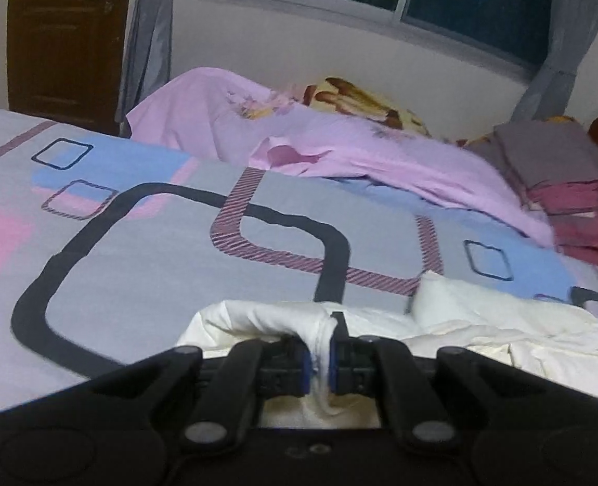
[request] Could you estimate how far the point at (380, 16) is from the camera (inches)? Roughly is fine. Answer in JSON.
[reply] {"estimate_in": 58}
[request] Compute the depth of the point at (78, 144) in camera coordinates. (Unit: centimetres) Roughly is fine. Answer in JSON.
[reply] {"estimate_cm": 45}
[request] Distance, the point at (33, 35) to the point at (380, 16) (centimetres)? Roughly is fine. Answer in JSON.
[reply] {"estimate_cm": 177}
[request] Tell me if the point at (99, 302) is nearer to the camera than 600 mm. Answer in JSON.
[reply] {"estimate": true}
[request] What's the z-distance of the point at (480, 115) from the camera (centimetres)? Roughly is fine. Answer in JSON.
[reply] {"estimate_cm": 163}
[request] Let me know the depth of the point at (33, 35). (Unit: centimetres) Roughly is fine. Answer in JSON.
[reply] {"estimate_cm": 146}
